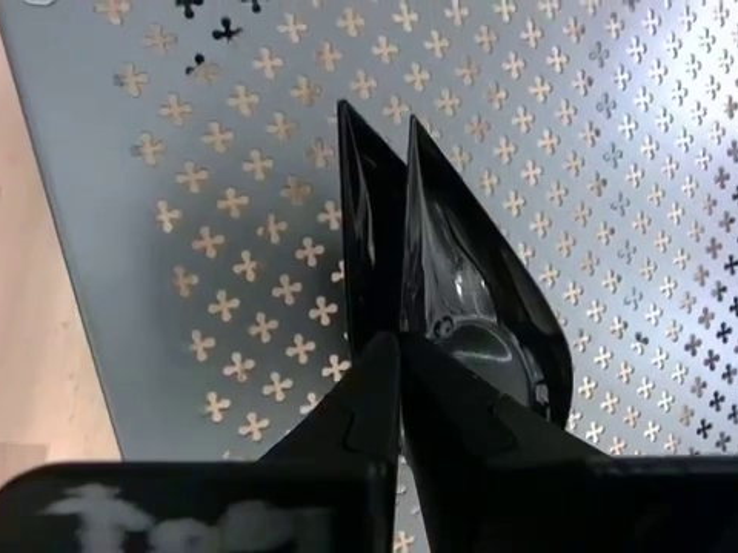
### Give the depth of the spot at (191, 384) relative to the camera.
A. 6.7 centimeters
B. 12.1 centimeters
B.

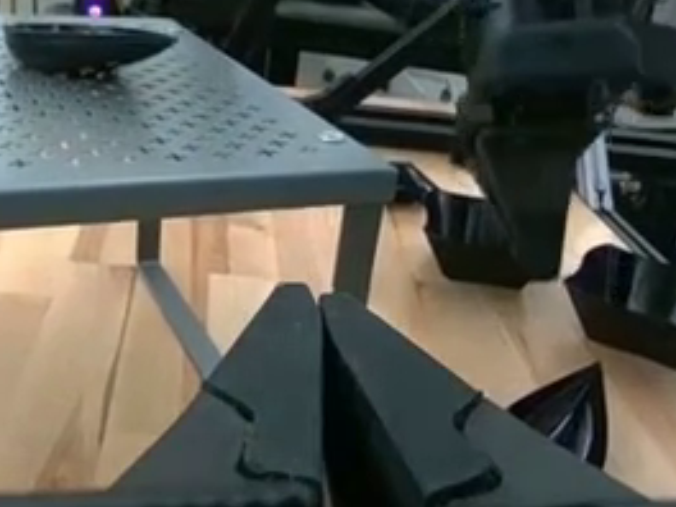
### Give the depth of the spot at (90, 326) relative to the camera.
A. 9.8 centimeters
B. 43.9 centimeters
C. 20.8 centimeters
B.

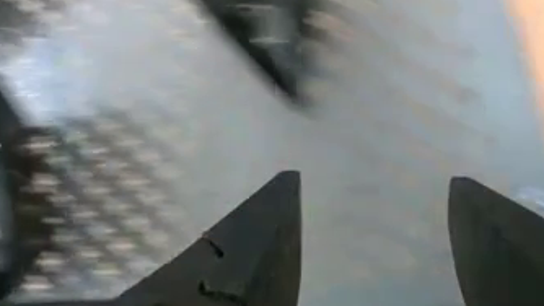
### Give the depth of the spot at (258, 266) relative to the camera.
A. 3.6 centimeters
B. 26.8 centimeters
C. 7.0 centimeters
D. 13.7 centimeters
C.

